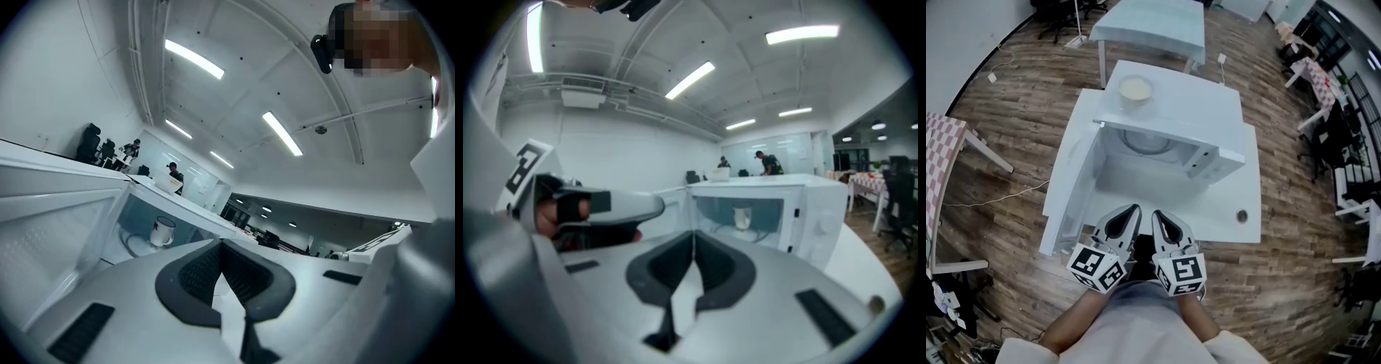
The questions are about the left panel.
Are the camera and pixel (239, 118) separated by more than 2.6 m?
yes

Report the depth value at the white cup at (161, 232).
0.34 m

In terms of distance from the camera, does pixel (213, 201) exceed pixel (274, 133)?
yes

